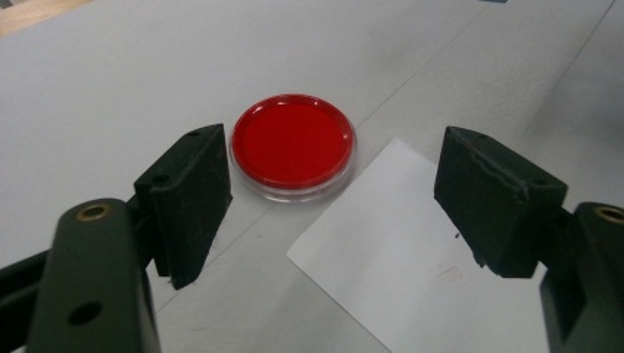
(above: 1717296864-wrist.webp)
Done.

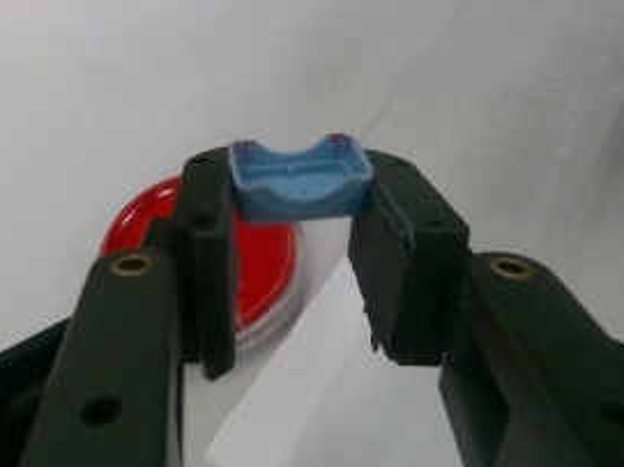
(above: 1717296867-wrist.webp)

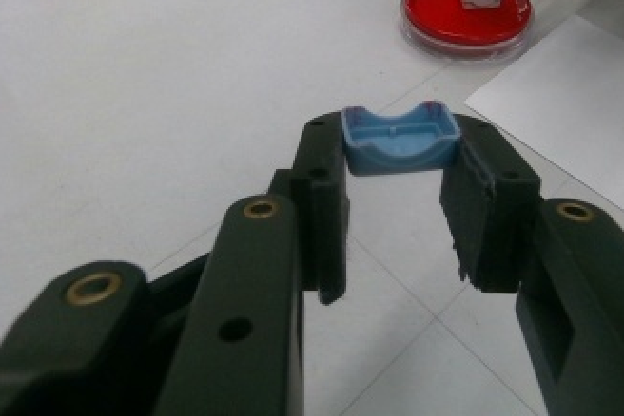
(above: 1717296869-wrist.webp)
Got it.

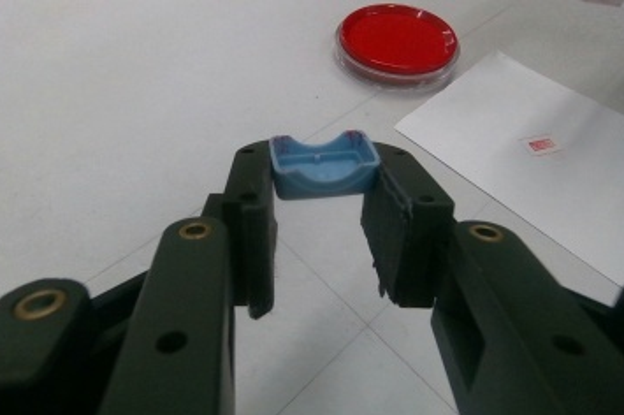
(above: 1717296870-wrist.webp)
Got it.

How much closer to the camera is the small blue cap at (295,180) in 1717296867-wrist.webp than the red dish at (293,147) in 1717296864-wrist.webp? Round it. 4 inches
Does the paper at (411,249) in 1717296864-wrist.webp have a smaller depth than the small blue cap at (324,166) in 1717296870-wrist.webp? no
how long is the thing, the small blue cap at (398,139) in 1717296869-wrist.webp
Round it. around 1 inch
